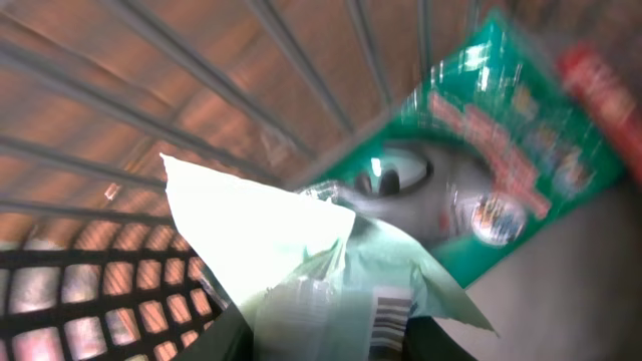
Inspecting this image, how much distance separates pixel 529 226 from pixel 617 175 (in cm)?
7.0

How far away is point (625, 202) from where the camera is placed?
0.229 meters

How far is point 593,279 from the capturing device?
0.740ft

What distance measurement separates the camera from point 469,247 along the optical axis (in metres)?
0.252

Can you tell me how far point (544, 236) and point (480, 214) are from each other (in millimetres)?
45

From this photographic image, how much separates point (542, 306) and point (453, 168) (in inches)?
4.62

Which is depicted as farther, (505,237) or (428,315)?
(505,237)

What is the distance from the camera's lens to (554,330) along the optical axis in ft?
0.744

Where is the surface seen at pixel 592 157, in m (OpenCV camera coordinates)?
(0.200, -0.017, 0.240)

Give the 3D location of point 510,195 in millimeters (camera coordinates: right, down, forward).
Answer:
(145, 11, 251)

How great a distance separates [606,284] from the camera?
0.223 metres

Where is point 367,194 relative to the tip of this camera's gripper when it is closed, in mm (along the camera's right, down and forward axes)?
(39, -22, 185)

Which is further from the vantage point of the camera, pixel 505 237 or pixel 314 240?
pixel 505 237

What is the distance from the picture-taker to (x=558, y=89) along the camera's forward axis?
0.256 m

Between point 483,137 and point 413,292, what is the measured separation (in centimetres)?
23.7

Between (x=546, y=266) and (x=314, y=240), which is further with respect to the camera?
(x=546, y=266)

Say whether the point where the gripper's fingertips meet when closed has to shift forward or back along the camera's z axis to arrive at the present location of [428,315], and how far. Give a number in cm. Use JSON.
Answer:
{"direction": "back", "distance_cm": 2.5}

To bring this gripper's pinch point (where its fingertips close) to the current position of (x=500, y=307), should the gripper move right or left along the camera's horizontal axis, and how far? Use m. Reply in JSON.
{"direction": "right", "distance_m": 0.132}

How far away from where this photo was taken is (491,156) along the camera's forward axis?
261mm

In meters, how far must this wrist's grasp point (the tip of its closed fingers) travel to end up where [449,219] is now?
0.194

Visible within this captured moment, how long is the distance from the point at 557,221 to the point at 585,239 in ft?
0.068

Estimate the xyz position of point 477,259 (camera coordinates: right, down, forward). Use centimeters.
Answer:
(11.9, 6.0, 24.9)

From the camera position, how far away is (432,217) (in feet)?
0.863

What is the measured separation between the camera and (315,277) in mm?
65

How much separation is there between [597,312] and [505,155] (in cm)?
12.4
